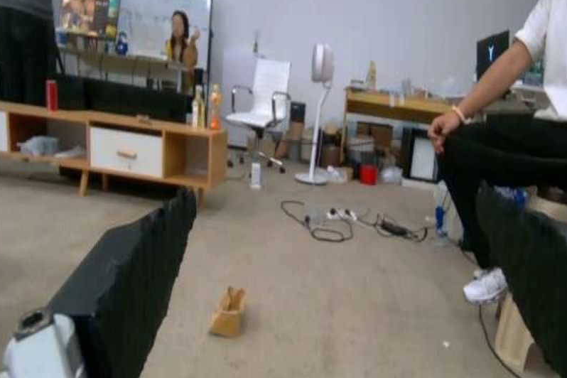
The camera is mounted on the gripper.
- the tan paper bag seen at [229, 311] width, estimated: 9 cm
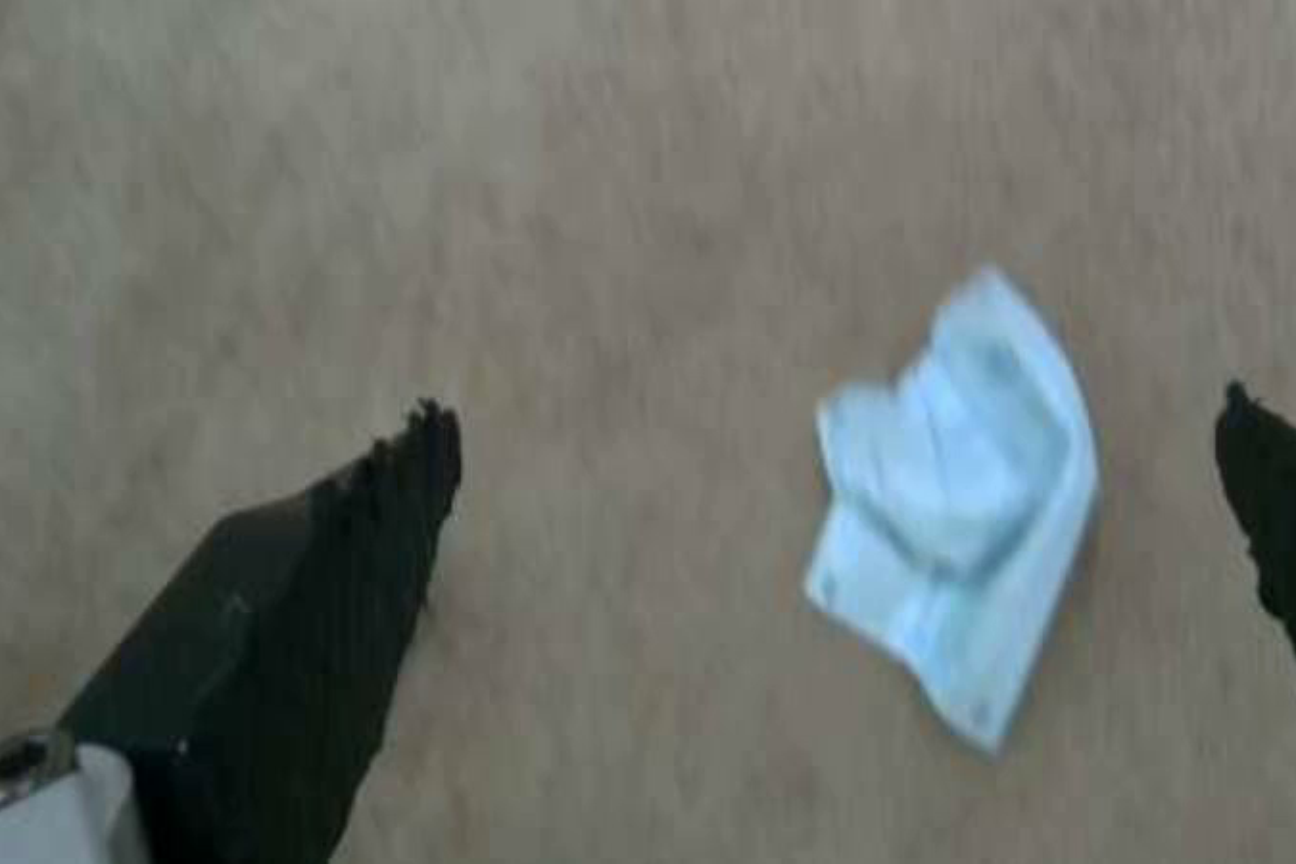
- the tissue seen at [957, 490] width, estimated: 10 cm
